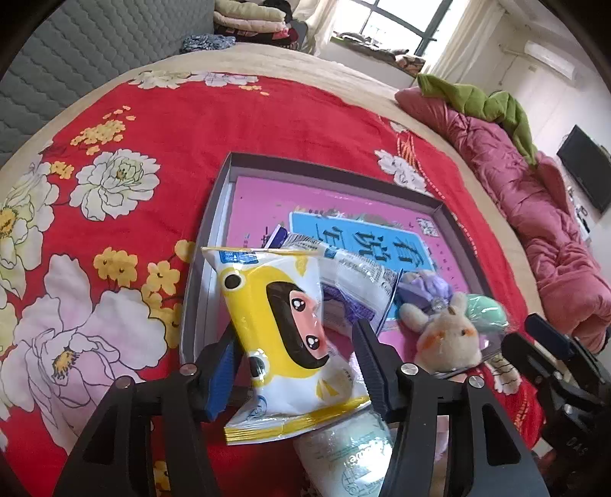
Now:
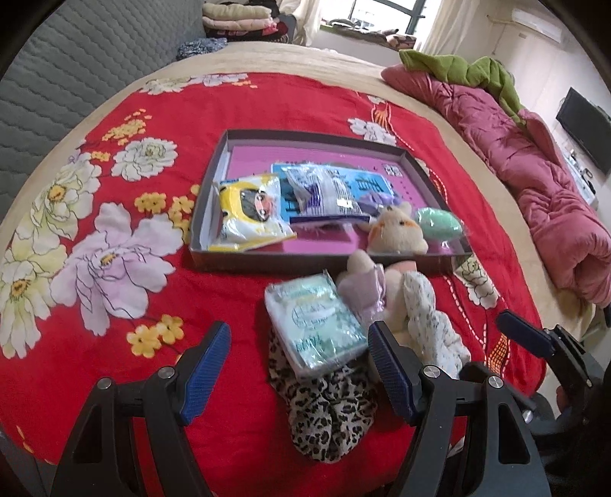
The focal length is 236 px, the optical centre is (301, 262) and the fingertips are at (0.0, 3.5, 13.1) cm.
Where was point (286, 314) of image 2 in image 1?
[333, 478]
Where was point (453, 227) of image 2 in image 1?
[502, 324]
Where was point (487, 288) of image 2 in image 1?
[512, 375]
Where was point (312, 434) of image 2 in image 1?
out of view
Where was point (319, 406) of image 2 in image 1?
out of view
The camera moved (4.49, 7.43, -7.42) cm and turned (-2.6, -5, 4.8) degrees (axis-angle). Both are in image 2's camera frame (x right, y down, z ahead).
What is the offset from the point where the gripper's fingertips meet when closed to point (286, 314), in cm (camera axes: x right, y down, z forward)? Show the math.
Match in image 1: (333, 478)
Lens distortion: too large to triangulate
Depth by eye ~ 16.1 cm
Right of the camera = (x - centre x) * depth / focal length = (286 - 301) * 16.1 / 236 = -1.0 cm
Down from the camera = (y - centre y) * depth / focal length = (314 - 262) * 16.1 / 236 = 3.5 cm
Offset = (right, down, depth) - fingertips = (-1.0, 3.5, 16.1) - (0.0, 3.5, 13.1) = (-1.0, 0.0, 3.0) cm
Between the fingers? no
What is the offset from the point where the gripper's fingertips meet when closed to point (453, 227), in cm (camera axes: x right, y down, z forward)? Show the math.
Match in image 1: (502, 324)
Lens distortion: too large to triangulate
Depth by eye ~ 22.5 cm
Right of the camera ~ 17.2 cm
Down from the camera ~ -3.9 cm
Offset = (right, down, depth) - fingertips = (17.2, -3.9, 22.5) - (0.0, 3.5, 13.1) = (17.2, -7.4, 9.4) cm
Between the fingers? no
